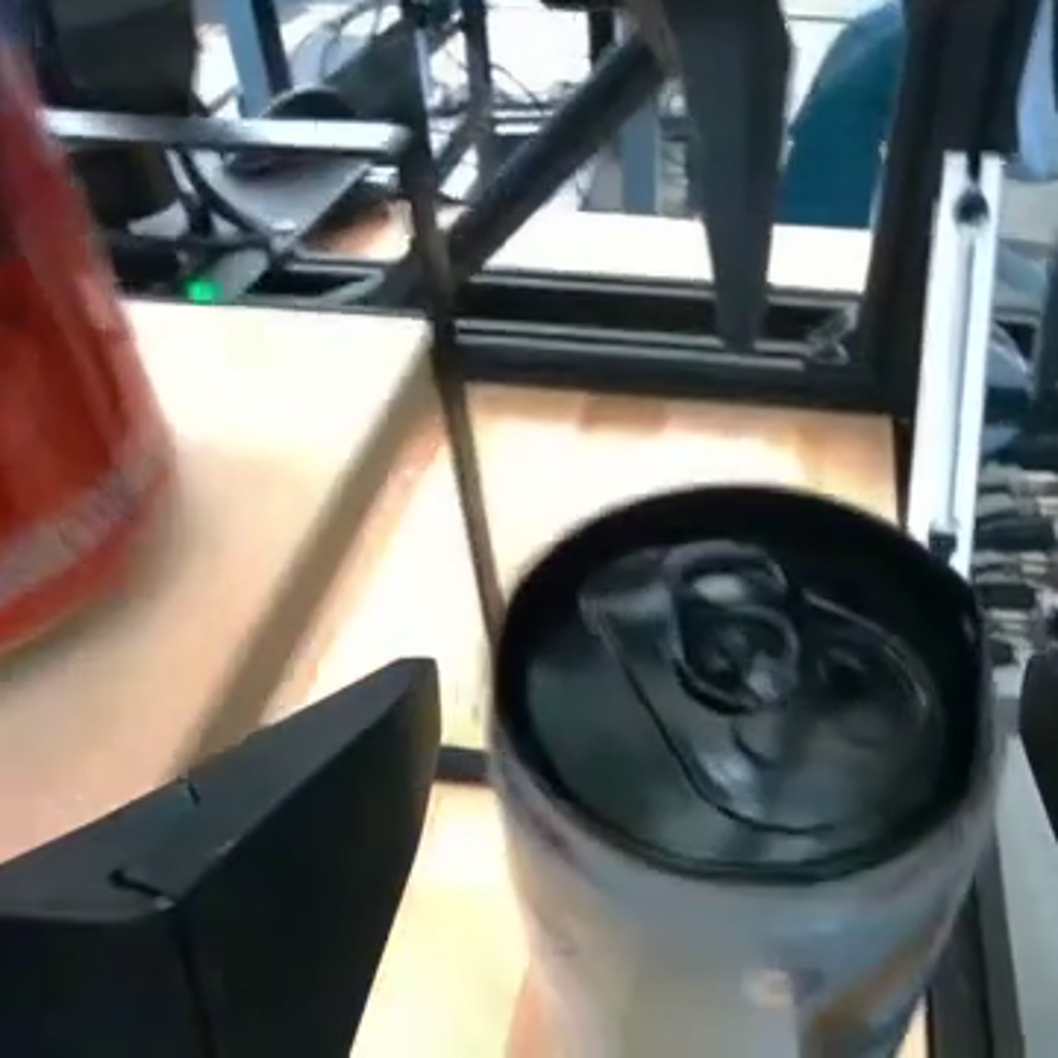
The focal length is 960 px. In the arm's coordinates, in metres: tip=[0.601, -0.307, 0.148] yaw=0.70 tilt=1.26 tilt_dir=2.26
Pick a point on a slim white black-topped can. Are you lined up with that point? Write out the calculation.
Slim white black-topped can: pixel (736, 736)
Going straight down, the gripper lands at: (741, 702)
Error right in the picture: about -0.002 m
Error up in the picture: about -0.012 m
Picture right, in the arm's axes = (cos(yaw), sin(yaw)) = (cos(0.70), sin(0.70)) = (0.765, 0.644)
Picture up, in the arm's axes = (-sin(yaw), cos(yaw)) = (-0.644, 0.765)
Move = error right * picture right + error up * picture up = -0.002 * (0.765, 0.644) + (-0.012) * (-0.644, 0.765) = (0.006, -0.010) m
New position = tip + move = (0.601, -0.307) + (0.006, -0.010) = (0.607, -0.317) m
Distance to move = sqrt(0.006^2 + (-0.010)^2) = 0.012 m
Lined up (within 0.02 m)? 0.012 < 0.02, so yes
